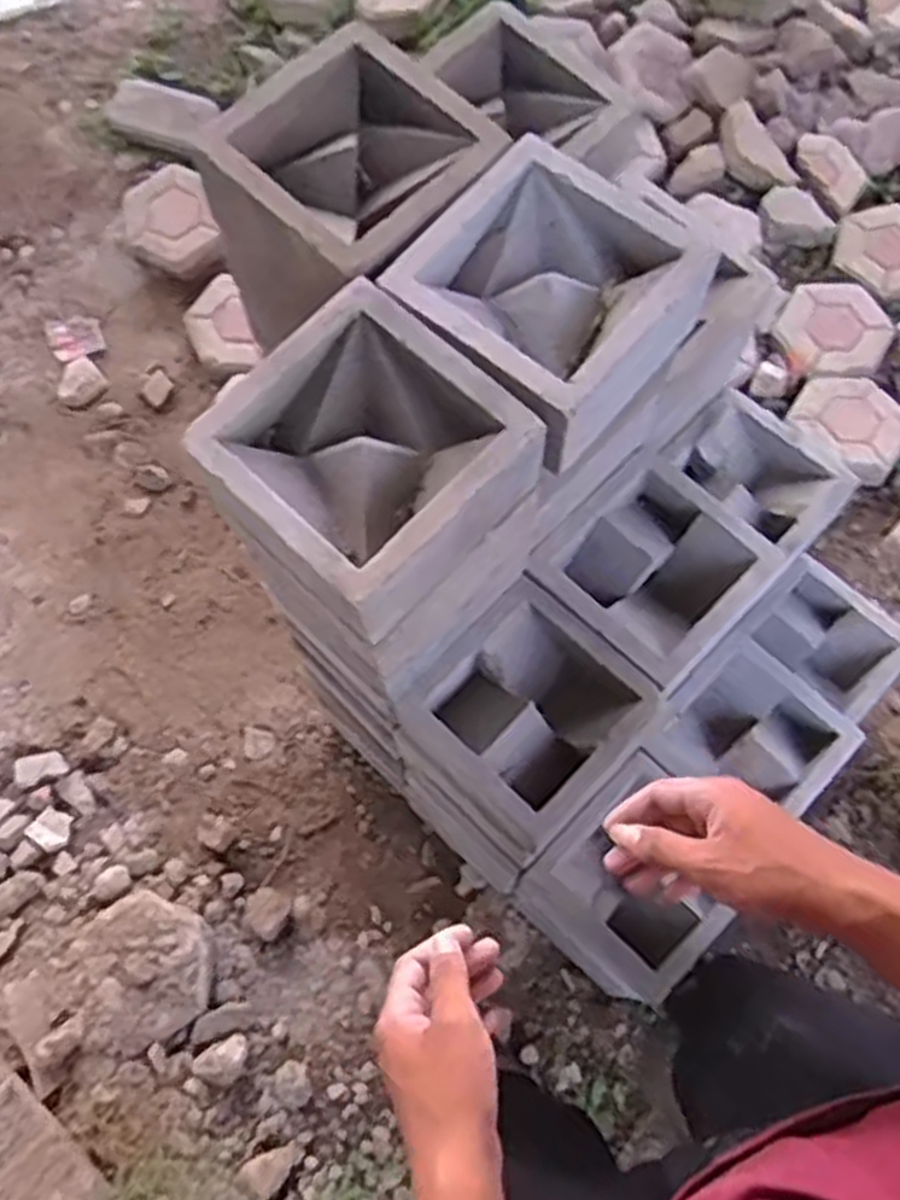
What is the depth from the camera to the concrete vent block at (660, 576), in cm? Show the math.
Edges: (569, 525), (713, 648)
Real size across the line of sight ≈ 20.6 cm
Size in pixels = √((713 - 569)² + (648 - 525)²) = 189 px
Focal length ≈ 940 px
Depth = focal length × real size / size in pixels = 940 × 20.6 / 189 = 102.5 cm
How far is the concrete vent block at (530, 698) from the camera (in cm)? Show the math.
Edges: (579, 619), (440, 786)
Real size across the line of sight ≈ 22.4 cm
Size in pixels = √((579 - 440)² + (786 - 619)²) = 217 px
Depth = focal length × real size / size in pixels = 940 × 22.4 / 217 = 97.0 cm
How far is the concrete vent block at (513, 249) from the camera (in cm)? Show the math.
Edges: (380, 285), (718, 251)
Real size across the line of sight ≈ 28.1 cm
Size in pixels = √((718 - 380)² + (285 - 251)²) = 340 px
Depth = focal length × real size / size in pixels = 940 × 28.1 / 340 = 77.7 cm
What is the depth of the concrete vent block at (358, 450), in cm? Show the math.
Edges: (468, 360), (271, 558)
Real size across the line of sight ≈ 22.0 cm
Size in pixels = √((468 - 271)² + (558 - 360)²) = 279 px
Depth = focal length × real size / size in pixels = 940 × 22.0 / 279 = 74.1 cm
